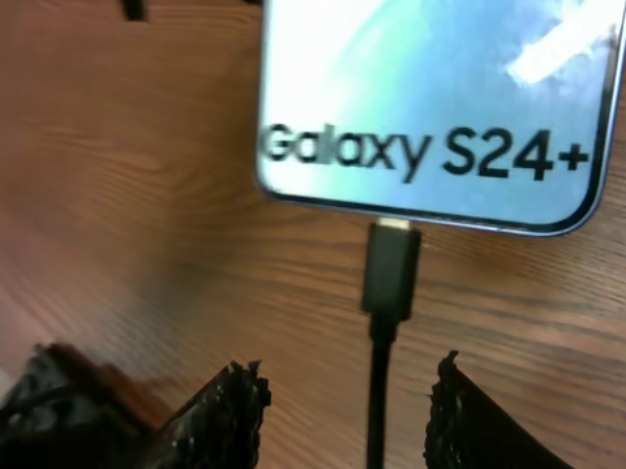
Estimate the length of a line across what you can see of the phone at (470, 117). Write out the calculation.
Actual span ≈ 7.2 cm
Edge pixels: (260, 117), (614, 117)
Span in pixels = 614 - 260 = 354 px
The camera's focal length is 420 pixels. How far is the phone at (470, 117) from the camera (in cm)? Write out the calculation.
Depth = focal length · actual span / span in pixels = 420 · 7.2 / 354 = 8.5 cm
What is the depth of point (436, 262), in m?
0.26
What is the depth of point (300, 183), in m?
0.10
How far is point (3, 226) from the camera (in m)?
0.51
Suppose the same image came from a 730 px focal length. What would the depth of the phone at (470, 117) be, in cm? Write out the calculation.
Depth = focal length · actual span / span in pixels = 730 · 7.2 / 354 = 14.8 cm
